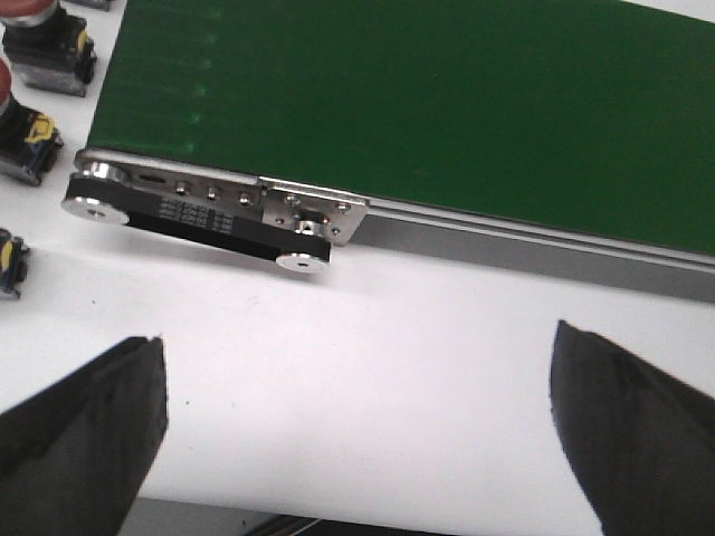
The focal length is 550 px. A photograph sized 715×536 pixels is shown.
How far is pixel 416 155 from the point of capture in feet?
0.88

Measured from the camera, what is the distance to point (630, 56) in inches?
12.29

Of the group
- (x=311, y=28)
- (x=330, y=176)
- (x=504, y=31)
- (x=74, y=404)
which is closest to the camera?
(x=74, y=404)

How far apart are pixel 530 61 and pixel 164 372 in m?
0.26

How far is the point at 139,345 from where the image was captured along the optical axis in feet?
0.32

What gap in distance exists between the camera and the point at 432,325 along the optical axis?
319 mm

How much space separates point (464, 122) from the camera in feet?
0.92

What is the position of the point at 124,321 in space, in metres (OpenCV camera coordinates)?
(-0.122, 0.041, 0.288)

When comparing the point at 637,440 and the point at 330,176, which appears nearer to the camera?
the point at 637,440

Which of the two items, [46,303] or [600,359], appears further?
[46,303]

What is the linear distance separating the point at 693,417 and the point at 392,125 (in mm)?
216

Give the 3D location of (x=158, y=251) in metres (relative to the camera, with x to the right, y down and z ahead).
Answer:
(-0.110, 0.005, 0.302)

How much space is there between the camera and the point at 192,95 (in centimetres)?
25.8

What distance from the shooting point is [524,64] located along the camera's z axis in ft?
0.98

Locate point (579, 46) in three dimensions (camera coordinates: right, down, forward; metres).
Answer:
(0.123, -0.110, 0.308)

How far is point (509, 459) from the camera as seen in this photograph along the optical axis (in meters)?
0.30

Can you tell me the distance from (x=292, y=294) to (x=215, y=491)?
4.18 inches

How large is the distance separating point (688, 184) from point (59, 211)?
0.34m

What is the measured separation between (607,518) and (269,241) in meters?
0.20

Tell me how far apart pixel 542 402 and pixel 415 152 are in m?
0.16

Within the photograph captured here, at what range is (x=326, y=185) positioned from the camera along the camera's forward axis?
10.09 inches

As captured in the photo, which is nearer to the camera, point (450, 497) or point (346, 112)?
point (346, 112)

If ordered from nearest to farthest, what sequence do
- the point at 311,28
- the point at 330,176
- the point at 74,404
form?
the point at 74,404, the point at 330,176, the point at 311,28
